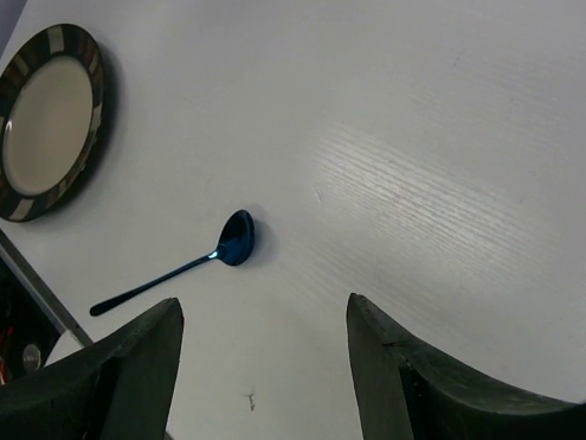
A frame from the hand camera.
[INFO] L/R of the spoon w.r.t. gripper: Left
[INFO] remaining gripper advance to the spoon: 0.153 m
